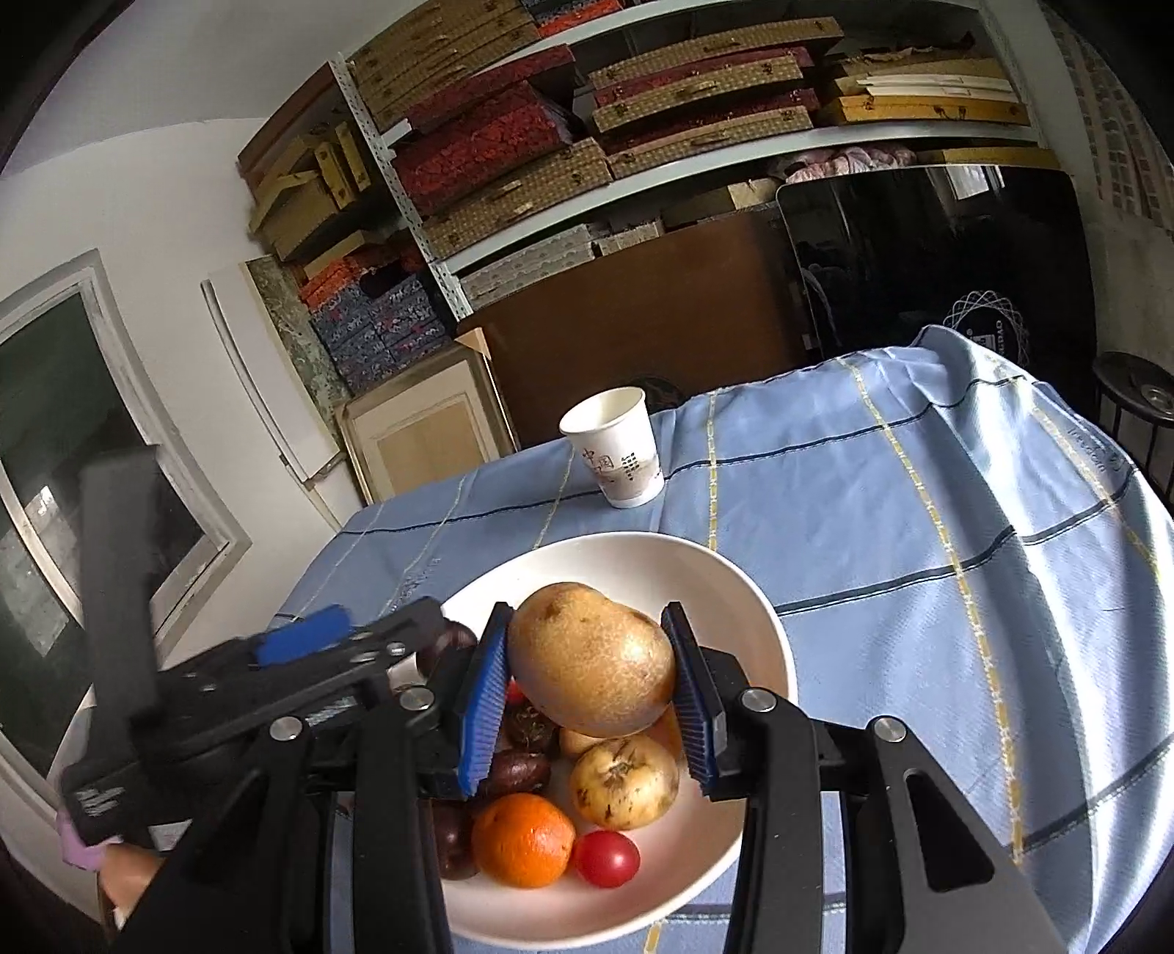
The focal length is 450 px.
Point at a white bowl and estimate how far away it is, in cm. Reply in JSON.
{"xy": [646, 571], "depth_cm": 28.1}
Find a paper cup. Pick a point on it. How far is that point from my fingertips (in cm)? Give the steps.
Where the fingertips would meet: pixel (594, 625), depth ~ 12.9 cm
Paper cup: pixel (609, 428), depth ~ 33.5 cm
Ahead = object depth - fingertip depth = 33.5 - 12.9 = 20.6 cm
Right of the fingertips ~ 1.3 cm
Down from the fingertips ~ -9.0 cm
Distance = sqrt(ahead**2 + right**2 + down**2) = sqrt(20.6**2 + 1.3**2 + (-9.0)**2) = 22.5 cm
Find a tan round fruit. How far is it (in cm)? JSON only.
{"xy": [593, 664], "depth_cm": 9.2}
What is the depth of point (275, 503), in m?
1.22
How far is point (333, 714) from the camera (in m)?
0.10
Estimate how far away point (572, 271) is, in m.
1.07
